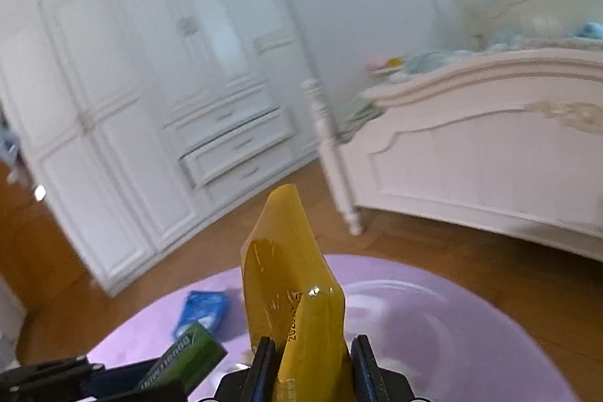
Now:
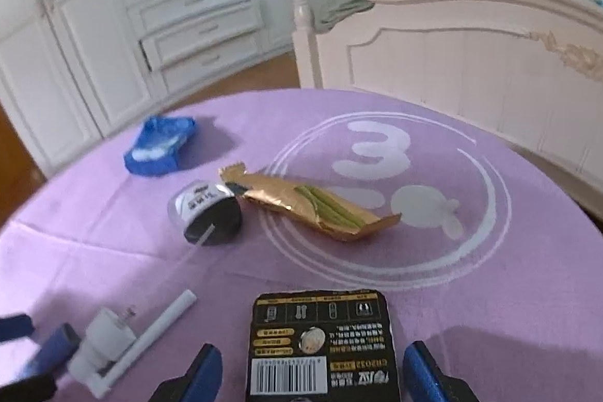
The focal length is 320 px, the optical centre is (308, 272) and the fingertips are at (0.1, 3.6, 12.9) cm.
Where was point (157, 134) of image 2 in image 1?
[197, 308]
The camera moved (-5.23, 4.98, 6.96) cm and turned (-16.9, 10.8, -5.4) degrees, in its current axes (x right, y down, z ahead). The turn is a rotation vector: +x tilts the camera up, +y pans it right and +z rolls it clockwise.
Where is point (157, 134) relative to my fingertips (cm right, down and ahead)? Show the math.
Same point in image 1: (197, 308)
Lens distortion: too large to triangulate
Depth by eye ≈ 23.3 cm
Right of the camera ≈ -12.9 cm
Down from the camera ≈ -11.8 cm
Offset = (right, down, depth) − fingertips = (-12.9, -11.8, 23.3) − (0.1, 3.6, 12.9) = (-13.0, -15.4, 10.4) cm
Is that point where the fingertips would close? no
